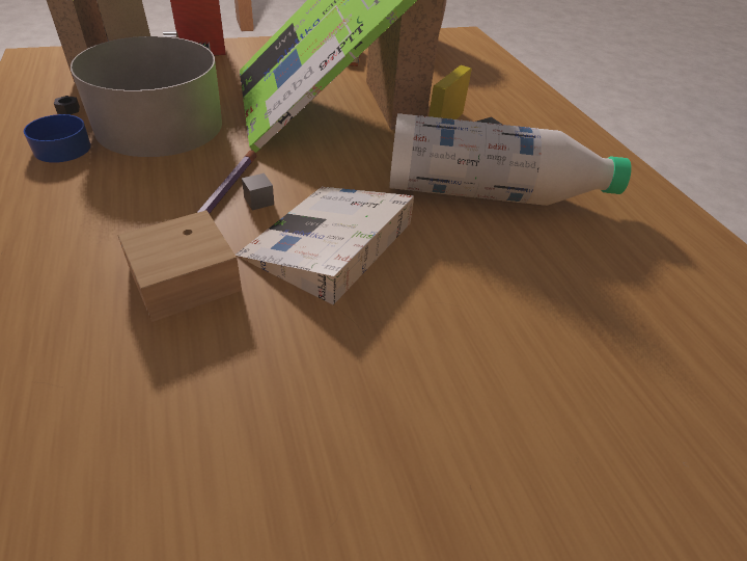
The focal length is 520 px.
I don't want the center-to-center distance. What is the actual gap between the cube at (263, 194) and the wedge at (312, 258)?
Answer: About 0.016 m.
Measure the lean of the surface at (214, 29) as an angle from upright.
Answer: About 0°.
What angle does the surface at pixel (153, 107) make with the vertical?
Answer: About 1°.
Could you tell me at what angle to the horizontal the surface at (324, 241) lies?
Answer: About 17°.
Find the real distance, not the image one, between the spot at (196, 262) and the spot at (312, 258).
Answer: About 0.075 m.
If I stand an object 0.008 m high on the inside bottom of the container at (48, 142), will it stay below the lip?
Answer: Yep.
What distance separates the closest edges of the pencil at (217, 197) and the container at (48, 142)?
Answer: About 0.135 m.
